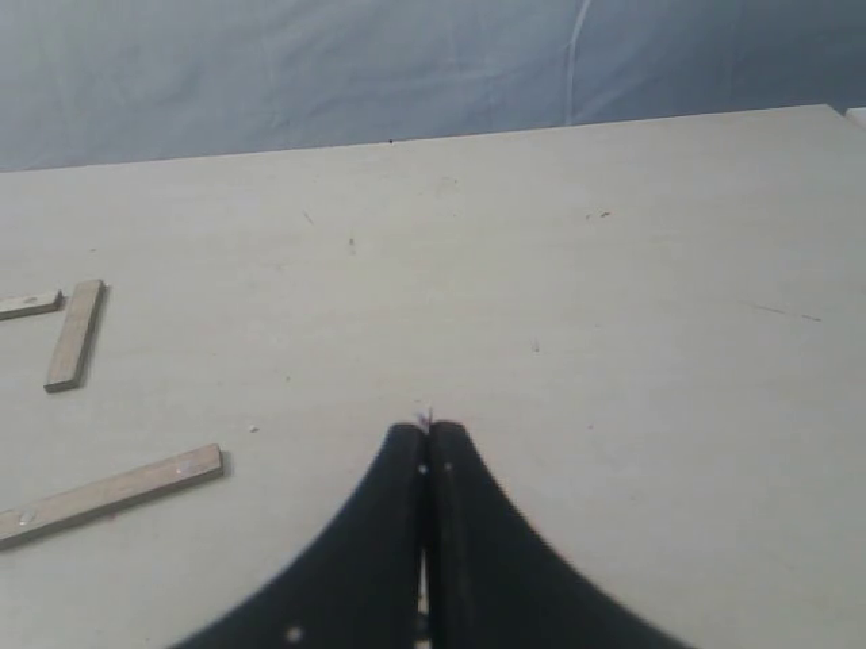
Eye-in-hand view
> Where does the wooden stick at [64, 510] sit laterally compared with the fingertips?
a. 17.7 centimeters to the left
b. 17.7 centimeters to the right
a.
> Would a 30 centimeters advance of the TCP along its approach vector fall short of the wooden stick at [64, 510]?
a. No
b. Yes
a.
